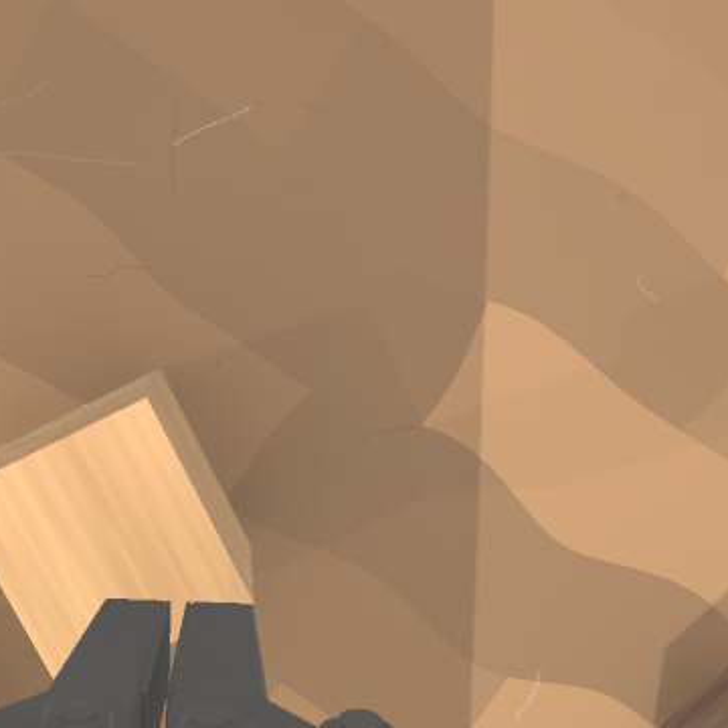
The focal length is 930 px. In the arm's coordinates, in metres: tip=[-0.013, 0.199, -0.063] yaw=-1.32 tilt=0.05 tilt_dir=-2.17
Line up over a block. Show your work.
Block: pixel (106, 518)
Going straight down, the gripper lands at: (182, 604)
Offset right in the image ~ -0.012 m
Offset up in the image ~ 0.013 m
Image right, in the arm's axes = (cos(yaw), sin(yaw)) = (cos(-1.32), sin(-1.32)) = (0.248, -0.969)
Image up, in the arm's axes = (-sin(yaw), cos(yaw)) = (0.969, 0.248)
Move = offset right * image right + offset up * image up = -0.012 * (0.248, -0.969) + 0.013 * (0.969, 0.248) = (0.010, 0.015) m
Goal = tip + move = (-0.013, 0.199) + (0.010, 0.015) = (-0.003, 0.214) m
Length of the move = sqrt(0.010**2 + 0.015**2) = 0.018 m
Lined up before the move (within 0.02 m)? 0.018 < 0.02, so yes
